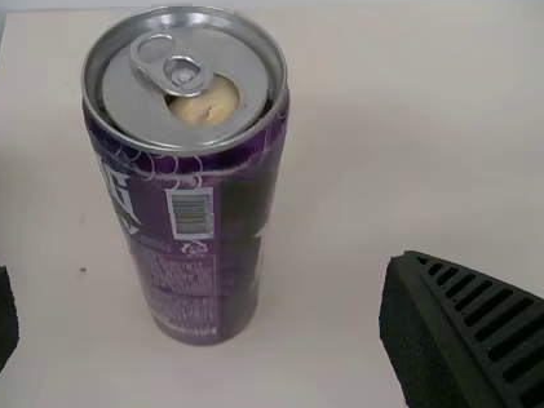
Question: Measure how far point (133, 249) and the purple can at (195, 208) are from each other.
Answer: 49 mm

Question: Estimate how far from the lens the purple can at (195, 208) is.
Answer: 143 mm

Question: Does point (288, 183) appear deeper in the image than point (199, 27)?
Answer: yes

Question: What is the depth value of point (164, 107)?
Answer: 133 mm

Question: Based on this photo, what's the distance between point (164, 107) and point (4, 39)?
Answer: 294 mm

Question: What distance is point (4, 39) from the camera at?
Answer: 356 mm

Question: Seen from the camera, which is farther off, point (133, 249) or point (5, 22)?
Answer: point (5, 22)

Question: How far back from the lens is point (175, 341)?
Answer: 252 mm

